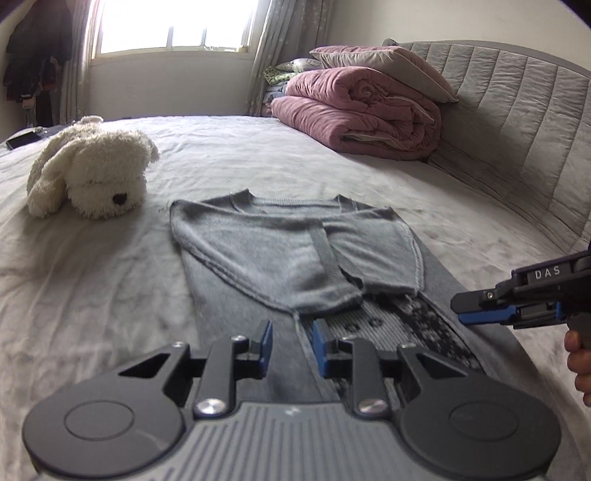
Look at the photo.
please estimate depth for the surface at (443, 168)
Roughly 89.3 cm.
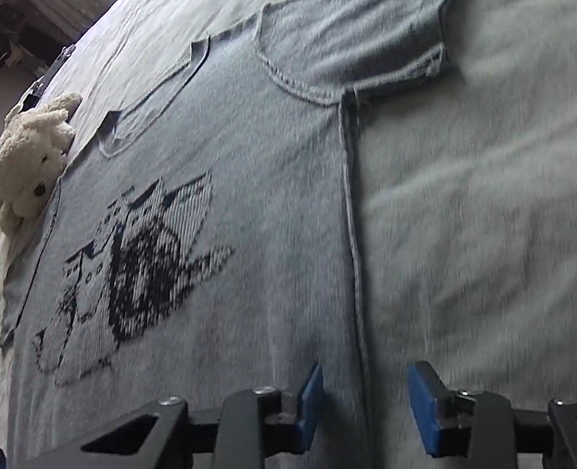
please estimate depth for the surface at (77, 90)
Roughly 81.7 cm.
